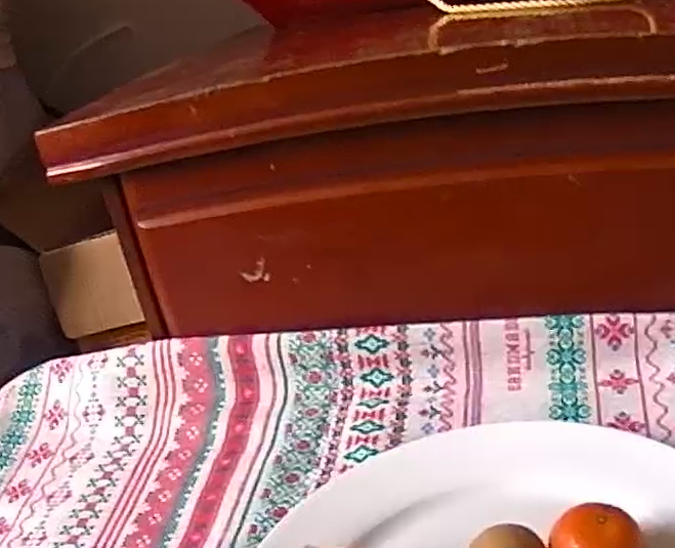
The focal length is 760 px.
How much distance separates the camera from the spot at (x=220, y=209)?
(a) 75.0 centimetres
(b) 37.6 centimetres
b
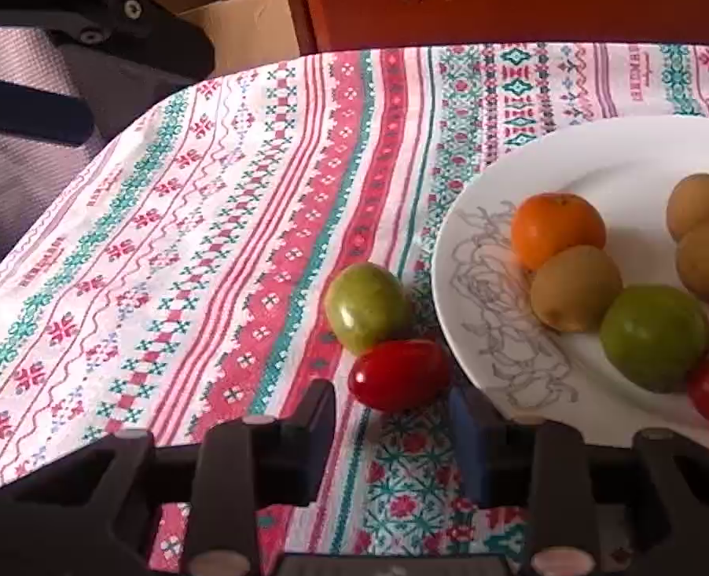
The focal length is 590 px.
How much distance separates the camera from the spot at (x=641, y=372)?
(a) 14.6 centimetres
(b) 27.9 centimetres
a
